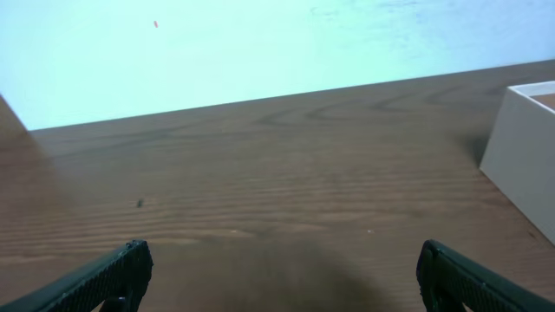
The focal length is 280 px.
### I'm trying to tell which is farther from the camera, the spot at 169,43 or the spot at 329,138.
the spot at 169,43

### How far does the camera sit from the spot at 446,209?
~11.4 inches

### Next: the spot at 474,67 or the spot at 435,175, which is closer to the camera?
the spot at 435,175

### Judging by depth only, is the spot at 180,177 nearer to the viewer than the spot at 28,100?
yes

